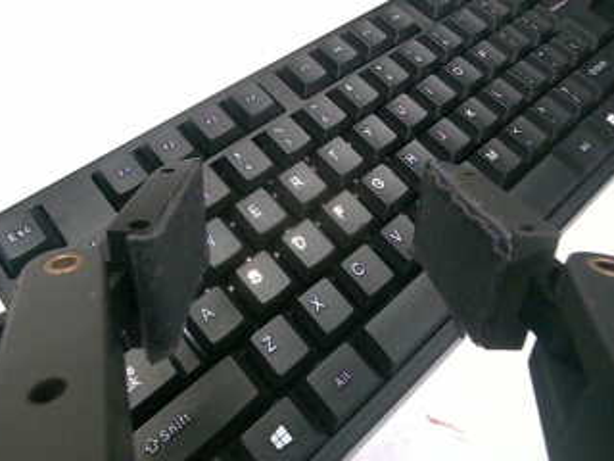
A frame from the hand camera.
Locate any letter keys with one point.
Answer: (300, 239)
Find the distance between pixel (566, 279) and the Esc key at (22, 237).
Answer: Around 14.4cm.
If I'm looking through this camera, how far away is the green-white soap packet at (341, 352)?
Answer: No green-white soap packet in view, so I can't say.
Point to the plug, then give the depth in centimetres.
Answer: This photo doesn't show any plug.
